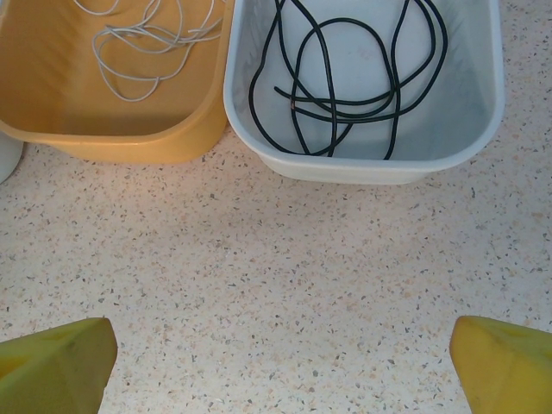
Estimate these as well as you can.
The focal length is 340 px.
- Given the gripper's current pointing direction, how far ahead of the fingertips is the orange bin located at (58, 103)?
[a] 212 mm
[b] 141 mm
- a
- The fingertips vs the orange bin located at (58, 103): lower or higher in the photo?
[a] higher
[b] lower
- b
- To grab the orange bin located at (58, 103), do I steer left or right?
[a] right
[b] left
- b
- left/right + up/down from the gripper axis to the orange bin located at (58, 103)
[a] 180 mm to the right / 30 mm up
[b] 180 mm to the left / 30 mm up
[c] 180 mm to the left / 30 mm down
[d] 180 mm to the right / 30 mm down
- b
